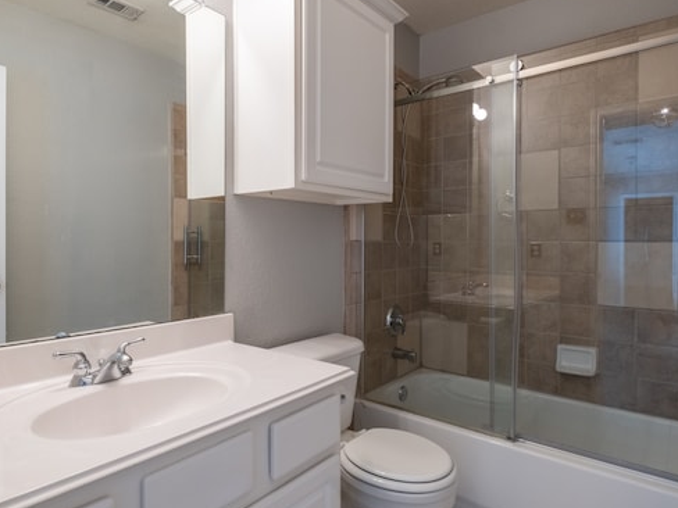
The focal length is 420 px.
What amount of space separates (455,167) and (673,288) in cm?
117

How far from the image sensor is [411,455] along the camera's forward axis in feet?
4.83

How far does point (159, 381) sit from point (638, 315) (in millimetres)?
2200

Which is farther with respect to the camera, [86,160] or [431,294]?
[431,294]

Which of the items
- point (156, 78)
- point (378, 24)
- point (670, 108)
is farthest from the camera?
point (670, 108)

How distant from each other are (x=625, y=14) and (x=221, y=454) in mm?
2588

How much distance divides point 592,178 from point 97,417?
237 cm

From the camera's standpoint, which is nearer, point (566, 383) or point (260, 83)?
point (260, 83)

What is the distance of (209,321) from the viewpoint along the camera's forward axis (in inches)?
54.2

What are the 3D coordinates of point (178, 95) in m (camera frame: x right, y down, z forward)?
(-0.52, -0.52, 1.32)

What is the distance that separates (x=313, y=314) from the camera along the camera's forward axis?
1.87 meters

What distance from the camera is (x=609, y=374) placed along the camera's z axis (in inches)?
85.6

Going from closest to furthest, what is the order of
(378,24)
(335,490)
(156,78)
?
(335,490) < (156,78) < (378,24)

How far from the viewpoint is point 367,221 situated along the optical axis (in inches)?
83.8

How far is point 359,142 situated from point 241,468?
1144 mm

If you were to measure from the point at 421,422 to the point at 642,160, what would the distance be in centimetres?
165

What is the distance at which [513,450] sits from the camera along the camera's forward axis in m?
1.68

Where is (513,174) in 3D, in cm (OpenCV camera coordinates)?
(86, -40, 212)

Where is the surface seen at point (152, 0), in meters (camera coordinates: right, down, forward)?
(-0.58, -0.78, 1.25)

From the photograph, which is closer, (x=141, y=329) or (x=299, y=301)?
(x=141, y=329)

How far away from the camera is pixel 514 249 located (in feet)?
6.90

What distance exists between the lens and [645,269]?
82.6 inches

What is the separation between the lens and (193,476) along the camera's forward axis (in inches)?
28.3
